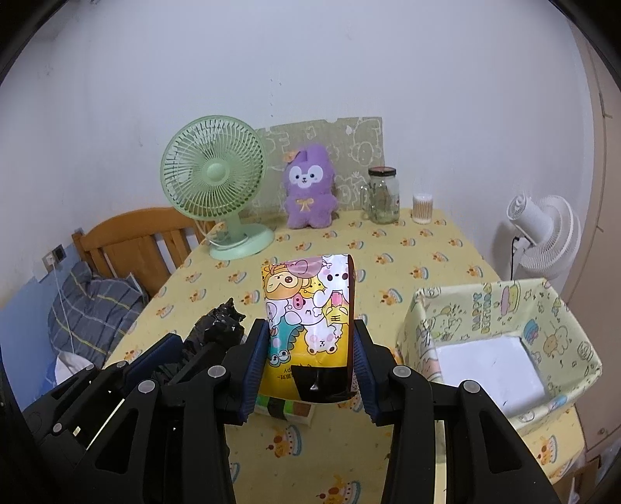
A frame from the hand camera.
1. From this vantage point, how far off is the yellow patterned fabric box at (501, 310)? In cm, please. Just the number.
20.6
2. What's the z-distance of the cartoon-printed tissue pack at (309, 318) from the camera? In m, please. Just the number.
0.109
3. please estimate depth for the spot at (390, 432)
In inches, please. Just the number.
7.3
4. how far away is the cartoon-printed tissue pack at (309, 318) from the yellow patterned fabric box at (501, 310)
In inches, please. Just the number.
9.6
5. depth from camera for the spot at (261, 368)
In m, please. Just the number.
0.097
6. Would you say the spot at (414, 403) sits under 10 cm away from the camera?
Yes.
